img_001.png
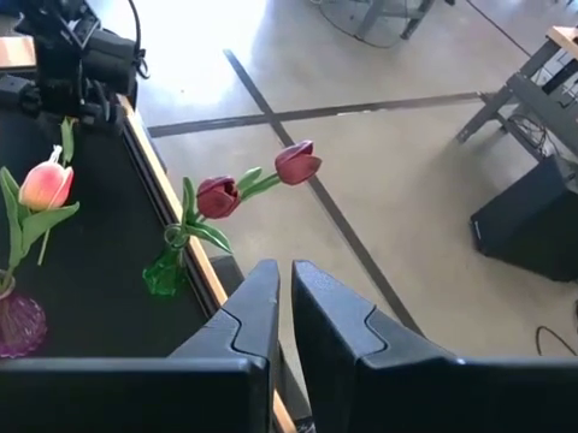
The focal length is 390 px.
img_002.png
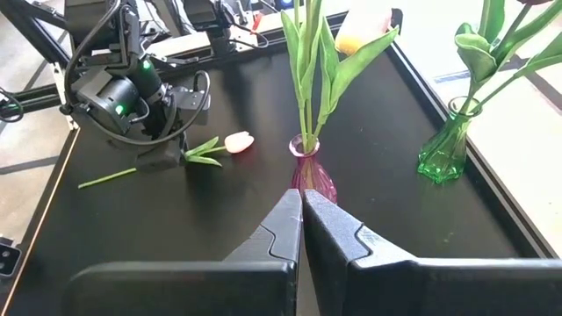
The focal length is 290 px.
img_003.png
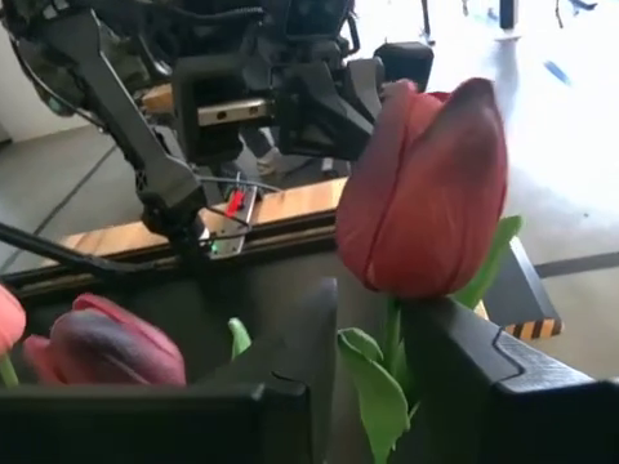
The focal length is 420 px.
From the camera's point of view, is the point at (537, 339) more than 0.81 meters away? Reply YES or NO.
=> YES
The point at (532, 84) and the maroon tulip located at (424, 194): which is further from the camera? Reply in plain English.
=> The point at (532, 84) is the farther one.
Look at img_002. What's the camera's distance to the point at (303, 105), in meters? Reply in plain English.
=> I'd estimate 0.29 meters.
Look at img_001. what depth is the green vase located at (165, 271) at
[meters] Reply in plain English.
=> That's 0.56 meters.
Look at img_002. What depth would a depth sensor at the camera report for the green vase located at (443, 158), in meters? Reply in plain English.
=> About 0.39 meters.
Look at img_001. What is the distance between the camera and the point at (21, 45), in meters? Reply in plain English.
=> The camera is 0.74 meters from the point at (21, 45).
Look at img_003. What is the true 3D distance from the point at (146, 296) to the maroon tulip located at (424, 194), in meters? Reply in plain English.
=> About 0.66 meters.
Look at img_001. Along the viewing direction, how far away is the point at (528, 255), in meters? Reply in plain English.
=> 2.19 meters from the camera.
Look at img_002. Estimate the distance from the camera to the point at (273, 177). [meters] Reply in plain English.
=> Around 0.48 meters.
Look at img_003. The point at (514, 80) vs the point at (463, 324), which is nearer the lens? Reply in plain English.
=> The point at (463, 324) is nearer.
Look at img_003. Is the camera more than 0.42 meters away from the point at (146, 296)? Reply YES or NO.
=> YES
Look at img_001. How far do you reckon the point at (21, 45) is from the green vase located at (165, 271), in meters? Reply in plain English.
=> It comes to 0.59 meters.
